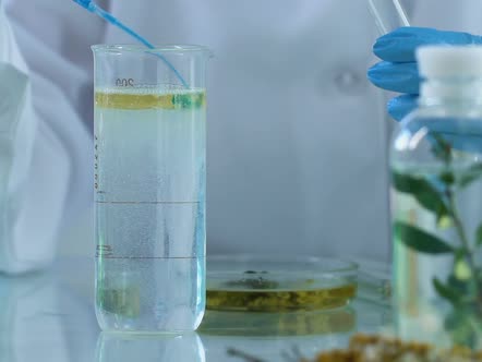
[request] The glass beaker at [148, 186]: how wide in centimeters?
[reply] 6.0
[request] Depth-wise, the glass beaker at [148, 186] or the white bottle cap at [457, 61]: which comes first?
[reply] white bottle cap
[request] Give me the longest visible dimension of the glass beaker at [148, 186]. (in centimeters)
[reply] 15.1
